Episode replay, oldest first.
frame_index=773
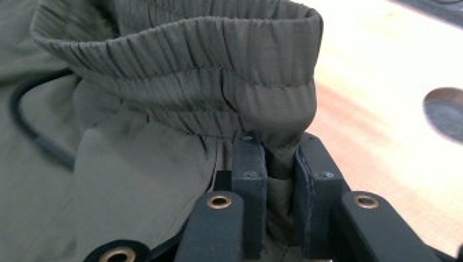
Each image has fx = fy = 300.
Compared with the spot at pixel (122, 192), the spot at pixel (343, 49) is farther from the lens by 0.06 m.
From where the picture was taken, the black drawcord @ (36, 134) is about 0.21 m away.
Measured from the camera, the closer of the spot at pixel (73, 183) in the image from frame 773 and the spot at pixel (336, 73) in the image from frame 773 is the spot at pixel (73, 183) in the image from frame 773.
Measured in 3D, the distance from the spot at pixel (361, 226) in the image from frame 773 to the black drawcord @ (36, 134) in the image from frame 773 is 0.22 m.
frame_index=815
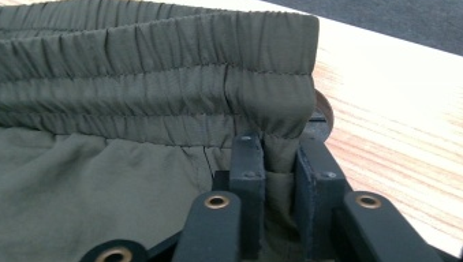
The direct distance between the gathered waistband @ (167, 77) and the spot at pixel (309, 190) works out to 0.10 m.
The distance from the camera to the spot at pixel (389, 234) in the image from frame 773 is 0.06 m.
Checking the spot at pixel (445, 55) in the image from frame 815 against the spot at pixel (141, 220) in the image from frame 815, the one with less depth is the spot at pixel (141, 220) in the image from frame 815.
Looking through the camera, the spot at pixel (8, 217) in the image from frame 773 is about 0.18 m away.
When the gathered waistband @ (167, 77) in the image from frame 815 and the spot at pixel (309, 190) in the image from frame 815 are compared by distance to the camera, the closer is the spot at pixel (309, 190) in the image from frame 815.
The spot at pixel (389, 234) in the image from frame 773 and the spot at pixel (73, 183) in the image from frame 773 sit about 0.18 m from each other.
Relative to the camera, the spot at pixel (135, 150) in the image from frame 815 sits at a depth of 0.18 m.
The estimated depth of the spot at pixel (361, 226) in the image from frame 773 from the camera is 0.06 m.
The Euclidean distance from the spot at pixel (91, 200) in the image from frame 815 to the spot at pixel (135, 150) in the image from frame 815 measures 0.04 m.
